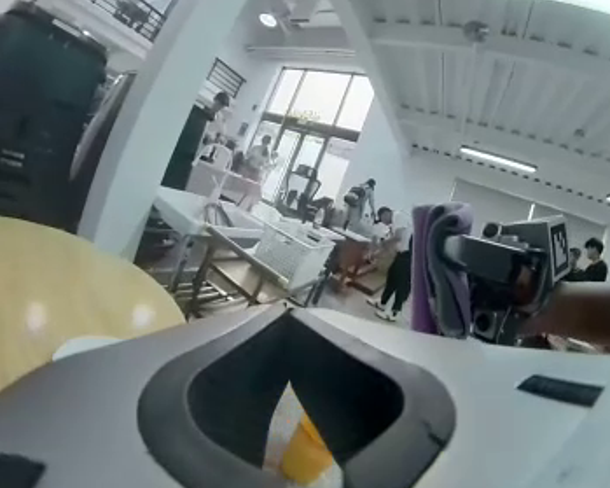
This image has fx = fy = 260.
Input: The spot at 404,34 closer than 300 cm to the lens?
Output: Yes
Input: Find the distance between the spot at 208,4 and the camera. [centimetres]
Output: Somewhere near 74.2 cm.
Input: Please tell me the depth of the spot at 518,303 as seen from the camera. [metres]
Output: Somewhere near 0.219 m.
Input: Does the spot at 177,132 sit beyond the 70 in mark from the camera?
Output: No
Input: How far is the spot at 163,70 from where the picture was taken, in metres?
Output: Depth: 0.766 m.
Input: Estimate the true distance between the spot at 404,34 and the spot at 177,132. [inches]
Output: Roughly 84.5 in in a straight line.
